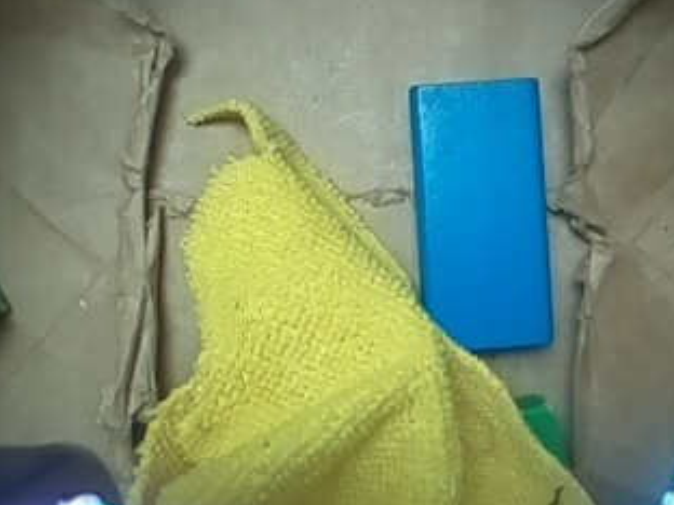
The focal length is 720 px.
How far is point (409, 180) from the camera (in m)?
0.18
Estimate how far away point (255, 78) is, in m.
0.17
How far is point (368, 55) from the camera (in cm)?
17.6
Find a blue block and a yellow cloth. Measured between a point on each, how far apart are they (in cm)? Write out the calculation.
Blue block: pixel (478, 130), depth ≈ 16.1 cm
Yellow cloth: pixel (344, 482), depth ≈ 13.8 cm
Offset across the image ≈ 7.8 cm
Depth offset = 16.1 − 13.8 = 2.3 cm
Distance = √(offset across the image² + depth offset²) = √(7.8² + 2.3²) = 8.1 cm
